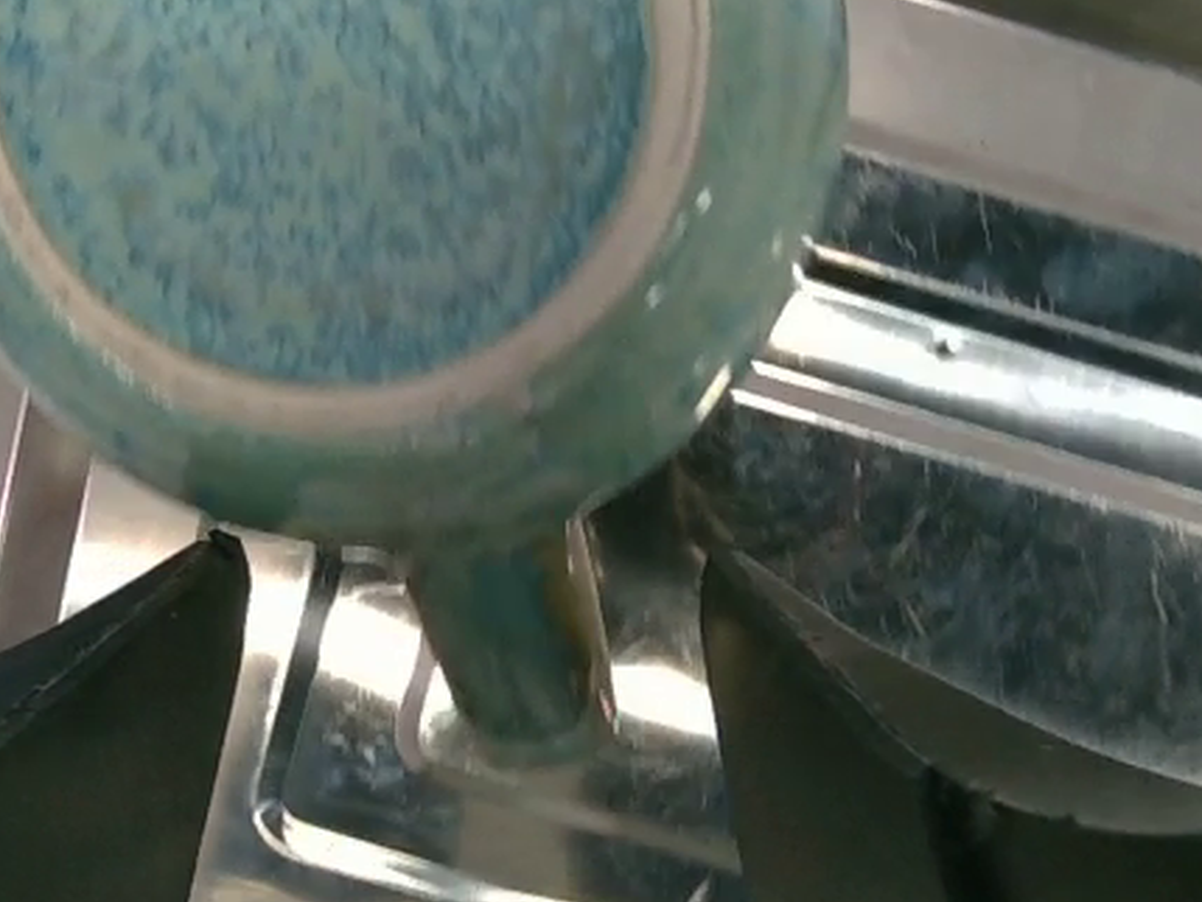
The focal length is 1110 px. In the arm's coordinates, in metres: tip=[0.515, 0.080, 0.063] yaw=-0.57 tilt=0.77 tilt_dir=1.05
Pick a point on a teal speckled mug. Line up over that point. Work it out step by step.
Teal speckled mug: at (357, 68)
Where the gripper would land: (474, 573)
Offset right in the image ≈ -0.007 m
Offset up in the image ≈ 0.057 m
Image right, in the arm's axes = (cos(yaw), sin(yaw)) = (cos(-0.57), sin(-0.57)) = (0.842, -0.540)
Image up, in the arm's axes = (-sin(yaw), cos(yaw)) = (0.540, 0.842)
Move = offset right × image right + offset up × image up = -0.007 × (0.842, -0.540) + 0.057 × (0.540, 0.842) = (0.025, 0.052) m
Target = tip + move = (0.515, 0.080) + (0.025, 0.052) = (0.540, 0.132) m
Distance to move = √(0.025² + 0.052²) = 0.058 m
Lined up to begin with (within 0.02 m)? 0.058 ≥ 0.02, so no
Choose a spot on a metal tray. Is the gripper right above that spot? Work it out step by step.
Metal tray: at (1071, 460)
Where the gripper would land: (474, 573)
Offset right in the image ≈ 0.096 m
Offset up in the image ≈ 0.011 m
Image right, in the arm's axes = (cos(yaw), sin(yaw)) = (cos(-0.57), sin(-0.57)) = (0.842, -0.540)
Image up, in the arm's axes = (-sin(yaw), cos(yaw)) = (0.540, 0.842)
Move = offset right × image right + offset up × image up = 0.096 × (0.842, -0.540) + 0.011 × (0.540, 0.842) = (0.087, -0.043) m
Target = tip + move = (0.515, 0.080) + (0.087, -0.043) = (0.602, 0.037) m
Distance to move = √(0.087² + (-0.043)²) = 0.097 m
Lined up (within 0.02 m)? 0.097 ≥ 0.02, so no
